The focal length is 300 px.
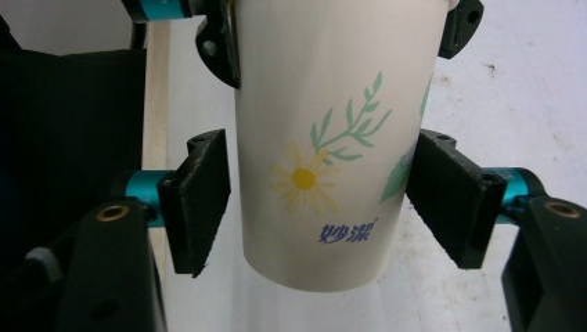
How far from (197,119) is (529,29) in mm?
311

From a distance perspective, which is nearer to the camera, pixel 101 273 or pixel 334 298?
pixel 101 273

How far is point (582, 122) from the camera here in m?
0.251

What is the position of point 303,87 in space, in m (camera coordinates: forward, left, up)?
(0.061, -0.002, 0.016)

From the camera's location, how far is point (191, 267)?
0.230 ft

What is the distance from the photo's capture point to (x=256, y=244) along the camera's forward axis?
84 mm

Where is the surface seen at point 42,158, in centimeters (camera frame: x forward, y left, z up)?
(25.7, 21.7, 0.6)

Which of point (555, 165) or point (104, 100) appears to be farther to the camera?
point (104, 100)

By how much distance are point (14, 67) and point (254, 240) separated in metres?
0.328

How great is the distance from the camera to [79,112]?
0.271 metres

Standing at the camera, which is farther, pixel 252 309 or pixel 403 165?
pixel 252 309

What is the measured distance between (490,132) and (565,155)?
6.5cm

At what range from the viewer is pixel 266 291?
167 mm

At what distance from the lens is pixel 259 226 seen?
0.080m

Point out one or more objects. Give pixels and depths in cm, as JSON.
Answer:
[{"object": "cup", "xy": [335, 139], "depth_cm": 6.5}]

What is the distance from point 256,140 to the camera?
71mm

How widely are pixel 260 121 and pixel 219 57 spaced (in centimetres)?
2.2

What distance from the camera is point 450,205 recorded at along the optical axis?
0.241ft
